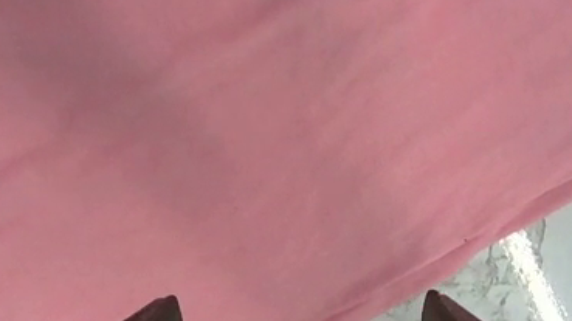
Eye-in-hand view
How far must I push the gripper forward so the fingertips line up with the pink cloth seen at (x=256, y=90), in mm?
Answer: 86mm
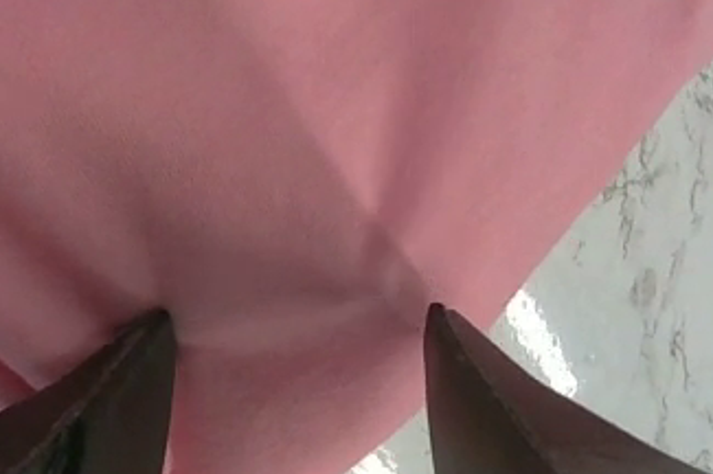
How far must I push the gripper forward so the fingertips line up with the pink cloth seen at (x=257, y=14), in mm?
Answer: 33mm
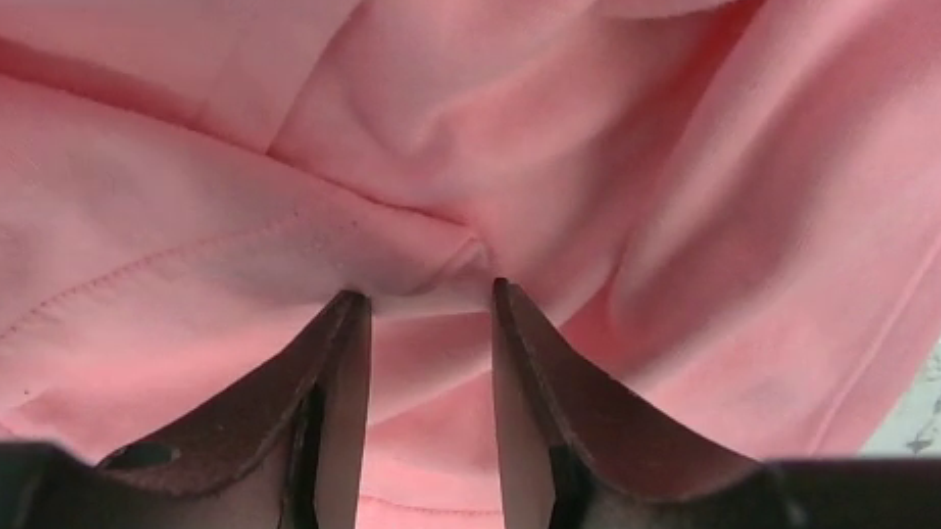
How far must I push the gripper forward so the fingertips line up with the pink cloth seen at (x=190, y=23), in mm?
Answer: 11mm
